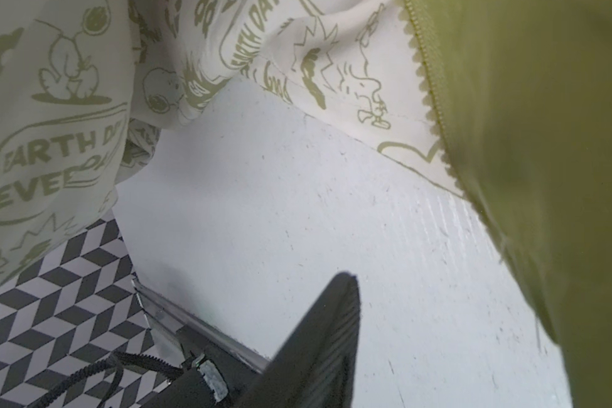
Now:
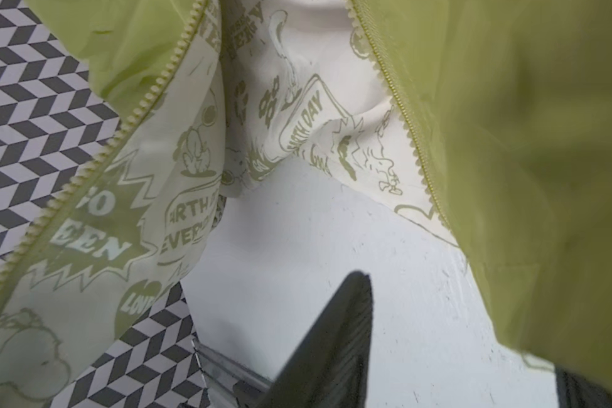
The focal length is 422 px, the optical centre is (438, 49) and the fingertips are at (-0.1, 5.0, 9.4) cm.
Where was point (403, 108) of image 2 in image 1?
out of view
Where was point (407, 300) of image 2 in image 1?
[387, 260]
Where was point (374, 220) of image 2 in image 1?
[348, 161]
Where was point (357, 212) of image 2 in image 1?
[325, 150]
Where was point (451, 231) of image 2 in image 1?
[460, 181]
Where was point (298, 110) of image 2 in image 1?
[244, 7]
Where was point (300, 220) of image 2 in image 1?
[251, 156]
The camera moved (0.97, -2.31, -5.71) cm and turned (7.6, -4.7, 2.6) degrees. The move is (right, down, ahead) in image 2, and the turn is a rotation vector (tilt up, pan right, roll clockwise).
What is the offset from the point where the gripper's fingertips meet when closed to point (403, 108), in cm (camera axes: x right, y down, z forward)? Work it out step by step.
In image 1: out of view, so can't triangulate
Depth by eye ≈ 16.2 cm
Right of the camera ≈ -1.3 cm
Down from the camera ≈ 2.1 cm
Offset = (right, down, depth) − fingertips = (-1.3, 2.1, 16.2) − (-0.1, 5.0, 9.4) = (-1.2, -2.9, 6.8) cm
Between the fingers? no
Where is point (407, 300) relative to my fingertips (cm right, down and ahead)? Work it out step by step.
In image 1: (387, 260)
Lens distortion: small, but non-square pixels can throw off triangulation
Depth by eye ≈ 22.8 cm
Right of the camera ≈ -1.7 cm
Down from the camera ≈ 12.8 cm
Offset = (right, down, depth) − fingertips = (-1.7, 12.8, 22.8) − (-0.1, 5.0, 9.4) = (-1.6, 7.8, 13.4) cm
Between the fingers? no
